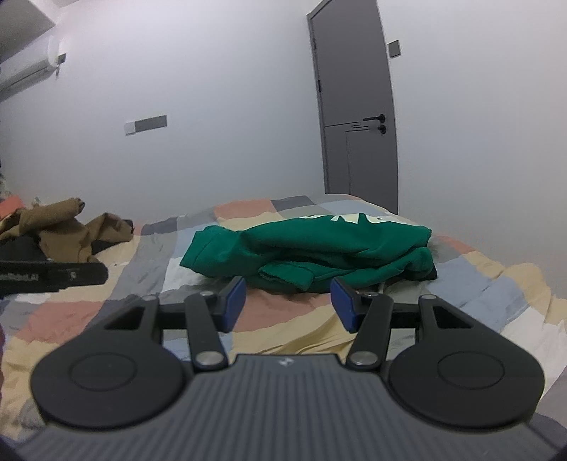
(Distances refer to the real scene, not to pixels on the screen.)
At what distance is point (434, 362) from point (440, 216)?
1321 mm

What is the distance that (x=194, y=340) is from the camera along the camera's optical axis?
2.53 inches

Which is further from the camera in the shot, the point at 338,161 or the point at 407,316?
the point at 338,161

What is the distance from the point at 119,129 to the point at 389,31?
6.503 feet

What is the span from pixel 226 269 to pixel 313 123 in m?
1.94

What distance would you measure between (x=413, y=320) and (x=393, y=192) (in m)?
1.53

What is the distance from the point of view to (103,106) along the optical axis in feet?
5.16

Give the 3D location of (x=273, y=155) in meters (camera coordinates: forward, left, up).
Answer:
(2.121, 0.105, 0.529)

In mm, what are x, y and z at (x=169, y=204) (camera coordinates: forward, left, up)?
(1947, 918, 125)

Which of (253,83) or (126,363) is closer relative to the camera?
(126,363)

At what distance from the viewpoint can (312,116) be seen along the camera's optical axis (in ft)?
7.02

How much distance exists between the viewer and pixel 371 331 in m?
0.07

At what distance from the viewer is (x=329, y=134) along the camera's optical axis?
2085 millimetres

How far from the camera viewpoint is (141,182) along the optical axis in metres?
1.83

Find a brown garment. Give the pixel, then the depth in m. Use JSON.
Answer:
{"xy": [60, 227], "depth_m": 0.658}

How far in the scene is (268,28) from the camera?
6.002 feet

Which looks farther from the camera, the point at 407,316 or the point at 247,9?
the point at 247,9

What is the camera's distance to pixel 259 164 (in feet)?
6.90
